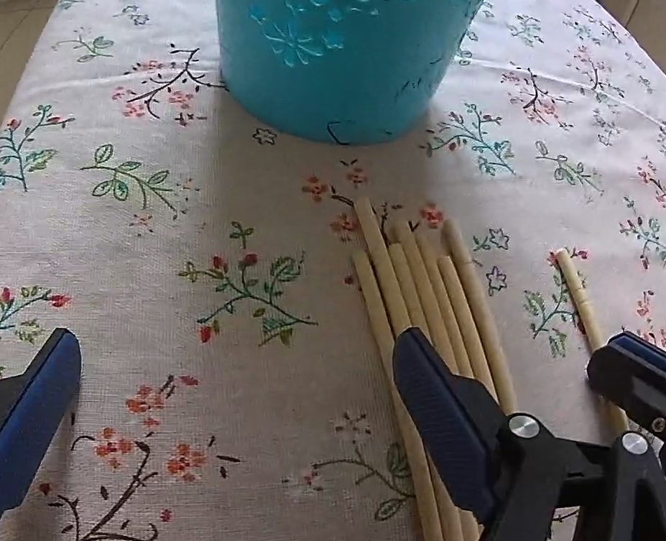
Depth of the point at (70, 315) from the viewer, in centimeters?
I'd estimate 11.6 cm.
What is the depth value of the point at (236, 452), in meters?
Roughly 0.110 m from the viewpoint.
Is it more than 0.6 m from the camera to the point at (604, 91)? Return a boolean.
false
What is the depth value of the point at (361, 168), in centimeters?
Approximately 17.0 cm.
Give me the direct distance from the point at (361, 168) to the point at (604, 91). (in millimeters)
My estimate is 221 mm.
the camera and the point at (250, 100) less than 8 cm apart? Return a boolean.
false
